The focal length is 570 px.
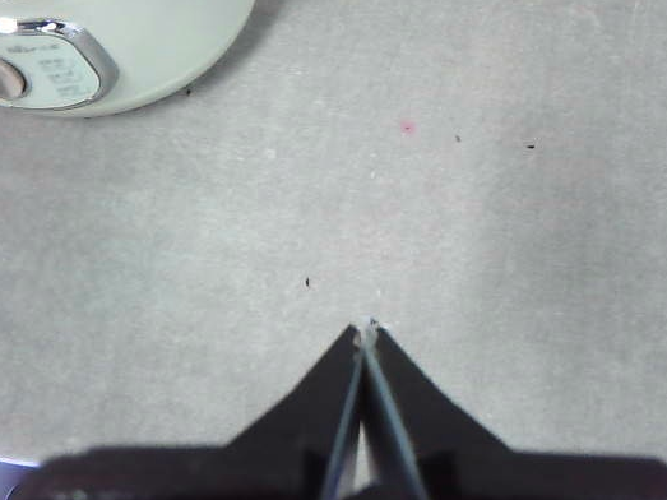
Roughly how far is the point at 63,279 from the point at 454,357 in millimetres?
254

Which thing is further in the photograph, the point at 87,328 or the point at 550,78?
the point at 550,78

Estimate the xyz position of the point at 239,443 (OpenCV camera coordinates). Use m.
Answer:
(-0.013, 0.026, 0.081)

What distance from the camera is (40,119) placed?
1.356ft

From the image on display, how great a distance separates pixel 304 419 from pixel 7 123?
409 millimetres

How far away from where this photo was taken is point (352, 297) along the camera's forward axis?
0.376 metres

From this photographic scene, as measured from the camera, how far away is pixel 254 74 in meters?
0.421

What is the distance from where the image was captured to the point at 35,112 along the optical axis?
404 millimetres

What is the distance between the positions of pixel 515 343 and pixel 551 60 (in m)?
0.216

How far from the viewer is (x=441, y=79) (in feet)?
1.372

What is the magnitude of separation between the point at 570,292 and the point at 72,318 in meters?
0.320

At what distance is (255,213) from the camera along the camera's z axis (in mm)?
392

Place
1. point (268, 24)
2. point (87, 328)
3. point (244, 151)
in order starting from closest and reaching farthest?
1. point (87, 328)
2. point (244, 151)
3. point (268, 24)

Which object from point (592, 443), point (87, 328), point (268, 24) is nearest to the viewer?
point (592, 443)

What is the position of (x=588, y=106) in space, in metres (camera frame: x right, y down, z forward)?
(0.188, -0.106, 0.410)

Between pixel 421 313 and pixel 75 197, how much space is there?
9.56 inches

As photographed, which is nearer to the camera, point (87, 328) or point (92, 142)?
point (87, 328)

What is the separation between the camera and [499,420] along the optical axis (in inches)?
13.88

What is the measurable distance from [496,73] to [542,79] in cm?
3.5

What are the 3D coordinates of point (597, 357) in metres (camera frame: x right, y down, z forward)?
(0.168, 0.069, 0.362)

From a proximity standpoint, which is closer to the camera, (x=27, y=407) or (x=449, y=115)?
(x=27, y=407)

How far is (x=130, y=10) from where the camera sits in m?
0.318

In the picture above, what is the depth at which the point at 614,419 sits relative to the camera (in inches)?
13.83
